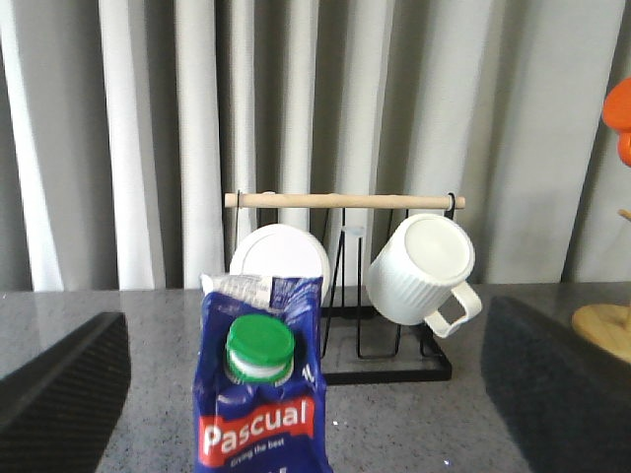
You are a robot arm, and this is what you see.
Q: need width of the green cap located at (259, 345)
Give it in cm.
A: 2.9 cm
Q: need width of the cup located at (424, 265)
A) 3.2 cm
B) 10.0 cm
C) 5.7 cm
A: B)
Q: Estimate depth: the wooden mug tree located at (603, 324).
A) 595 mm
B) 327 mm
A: A)
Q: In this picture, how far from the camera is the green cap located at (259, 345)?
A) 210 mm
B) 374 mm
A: A)
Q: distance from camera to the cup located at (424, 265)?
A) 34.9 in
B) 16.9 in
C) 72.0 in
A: B)
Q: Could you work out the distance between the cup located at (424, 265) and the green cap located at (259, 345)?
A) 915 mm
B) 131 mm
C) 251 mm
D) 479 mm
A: C)
